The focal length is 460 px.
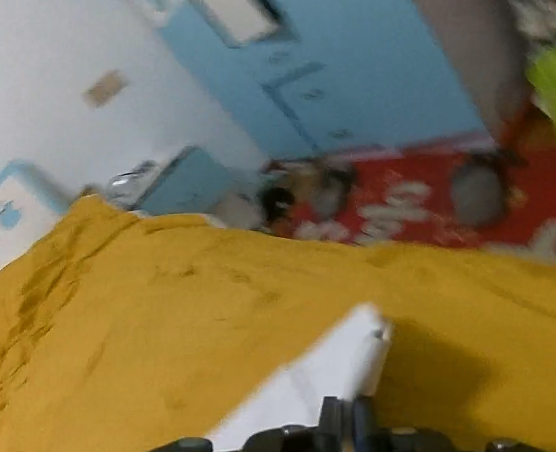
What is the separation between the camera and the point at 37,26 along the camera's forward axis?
1697 mm

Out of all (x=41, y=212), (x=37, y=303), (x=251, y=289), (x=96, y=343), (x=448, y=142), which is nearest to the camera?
(x=251, y=289)

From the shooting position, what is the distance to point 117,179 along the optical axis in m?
1.66

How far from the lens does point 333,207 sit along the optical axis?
1660 millimetres

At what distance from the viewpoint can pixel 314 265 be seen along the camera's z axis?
1.237ft

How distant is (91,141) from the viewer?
186.2cm

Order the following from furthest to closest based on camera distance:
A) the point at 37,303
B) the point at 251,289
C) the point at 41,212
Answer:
the point at 41,212 → the point at 37,303 → the point at 251,289

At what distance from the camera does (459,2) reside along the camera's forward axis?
3.771 ft

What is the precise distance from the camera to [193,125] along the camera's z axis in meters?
2.08

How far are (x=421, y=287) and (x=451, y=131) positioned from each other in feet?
4.05

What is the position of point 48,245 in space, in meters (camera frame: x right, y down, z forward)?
(-0.740, 0.037, 1.367)

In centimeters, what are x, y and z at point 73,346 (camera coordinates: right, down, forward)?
(-34.0, 18.3, 69.1)

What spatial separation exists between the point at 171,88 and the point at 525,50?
57.79 inches

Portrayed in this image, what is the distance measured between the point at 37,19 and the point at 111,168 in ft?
2.57

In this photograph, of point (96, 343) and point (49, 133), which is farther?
point (49, 133)

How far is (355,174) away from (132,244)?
1044mm

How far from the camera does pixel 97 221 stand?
1.38m

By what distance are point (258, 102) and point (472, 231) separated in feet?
3.61

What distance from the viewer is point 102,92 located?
187.7cm

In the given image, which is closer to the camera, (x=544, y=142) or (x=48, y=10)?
(x=544, y=142)

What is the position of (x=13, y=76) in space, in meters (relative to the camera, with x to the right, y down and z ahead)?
(-1.132, -0.667, 1.671)

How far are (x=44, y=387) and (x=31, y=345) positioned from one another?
449mm

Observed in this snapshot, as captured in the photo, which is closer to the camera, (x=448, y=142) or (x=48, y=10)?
(x=448, y=142)
